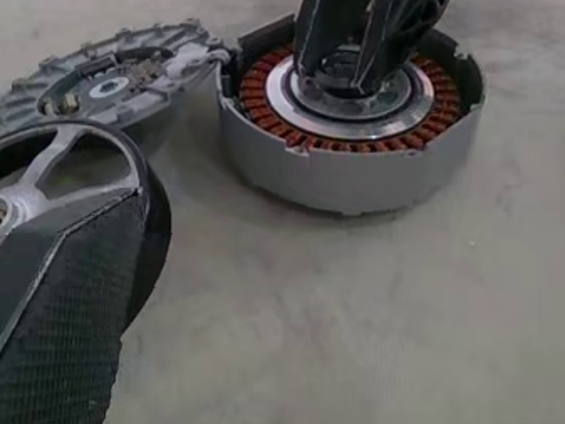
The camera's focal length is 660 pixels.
1. From where this photo was taken, how far away is pixel (341, 357)?
[A] 12.5 cm
[B] 19.0 cm
[B]
2. Q: distance between pixel (378, 240) and pixel (71, 280)?
[A] 9.8 cm
[B] 15.5 cm
[C] 24.5 cm
[B]
3. From where the camera stands, is pixel (471, 186) or pixel (71, 280) closer?
[A] pixel (71, 280)
[B] pixel (471, 186)
[A]
4. how far is pixel (289, 247) from pixel (341, 357) in real life
[A] 4.3 cm
[B] 7.6 cm
[A]
5. Along the viewing direction, how far away is pixel (378, 240)?
[A] 15.5 cm
[B] 22.2 cm
[B]
6. what's the real distance pixel (416, 36) to pixel (471, 186)
[A] 5.9 cm
[B] 10.7 cm
[C] 19.4 cm
[D] 35.2 cm
[A]
7. At what distance from the camera does pixel (262, 71) appear?
[A] 11.3 cm
[B] 24.5 cm
[B]
8. How far from the camera would you say pixel (416, 36) is?
[A] 68.6 cm
[B] 39.5 cm
[C] 22.7 cm
[C]
